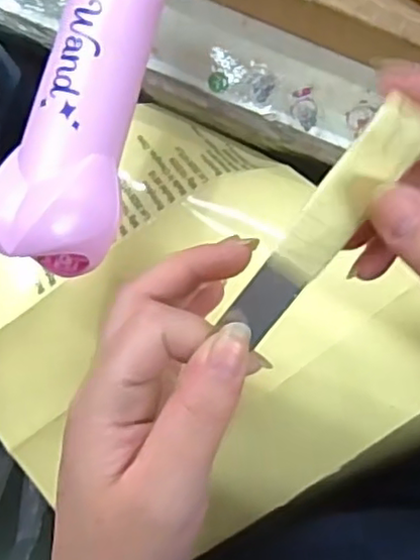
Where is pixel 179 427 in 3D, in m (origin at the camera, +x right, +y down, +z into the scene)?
(-0.009, 0.046, 0.221)

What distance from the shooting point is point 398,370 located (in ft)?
1.034

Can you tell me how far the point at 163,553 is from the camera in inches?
8.81

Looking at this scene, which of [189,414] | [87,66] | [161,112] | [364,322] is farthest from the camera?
[161,112]

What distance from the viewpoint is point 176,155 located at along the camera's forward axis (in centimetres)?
34.5

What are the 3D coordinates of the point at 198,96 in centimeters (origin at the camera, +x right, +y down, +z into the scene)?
(-0.6, -10.0, 35.7)

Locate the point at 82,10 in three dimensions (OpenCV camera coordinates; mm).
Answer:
(-49, -104, 253)

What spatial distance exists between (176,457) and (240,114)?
0.664ft

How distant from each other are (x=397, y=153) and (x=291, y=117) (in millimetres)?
153

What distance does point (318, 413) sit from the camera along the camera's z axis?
327mm

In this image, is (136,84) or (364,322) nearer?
(136,84)

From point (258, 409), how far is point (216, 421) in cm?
10.5

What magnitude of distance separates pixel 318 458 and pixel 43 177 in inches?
7.44

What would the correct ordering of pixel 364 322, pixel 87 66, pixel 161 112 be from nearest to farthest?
pixel 87 66
pixel 364 322
pixel 161 112

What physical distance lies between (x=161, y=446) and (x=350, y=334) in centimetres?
12.8

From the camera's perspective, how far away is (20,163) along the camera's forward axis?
248 mm

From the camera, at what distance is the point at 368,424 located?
0.325 metres

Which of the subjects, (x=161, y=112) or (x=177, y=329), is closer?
(x=177, y=329)

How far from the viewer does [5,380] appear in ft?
1.108

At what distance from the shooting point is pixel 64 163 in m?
0.244

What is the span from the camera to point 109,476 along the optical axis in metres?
0.224

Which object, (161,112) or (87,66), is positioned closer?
(87,66)

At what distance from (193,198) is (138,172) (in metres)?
0.032
